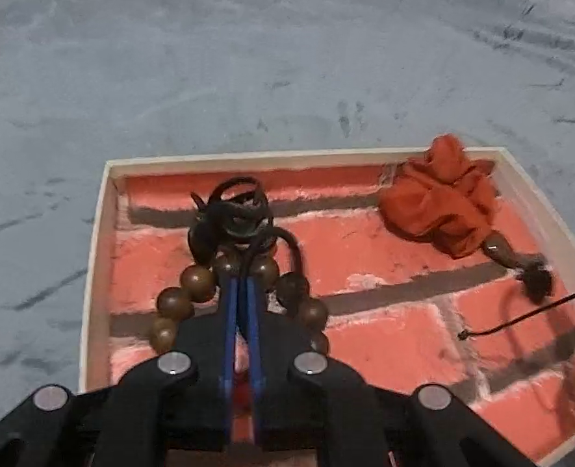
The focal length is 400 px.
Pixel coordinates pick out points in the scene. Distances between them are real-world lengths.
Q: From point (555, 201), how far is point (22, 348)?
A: about 17.8in
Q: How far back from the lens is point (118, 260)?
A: about 9.1in
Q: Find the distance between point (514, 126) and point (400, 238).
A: about 10.7in
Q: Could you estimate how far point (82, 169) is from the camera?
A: about 11.1in
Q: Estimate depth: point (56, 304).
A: about 8.1in
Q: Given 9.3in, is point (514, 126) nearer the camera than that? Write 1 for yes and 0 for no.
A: 0
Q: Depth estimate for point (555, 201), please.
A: about 13.2in
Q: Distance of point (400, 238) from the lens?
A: about 11.0in
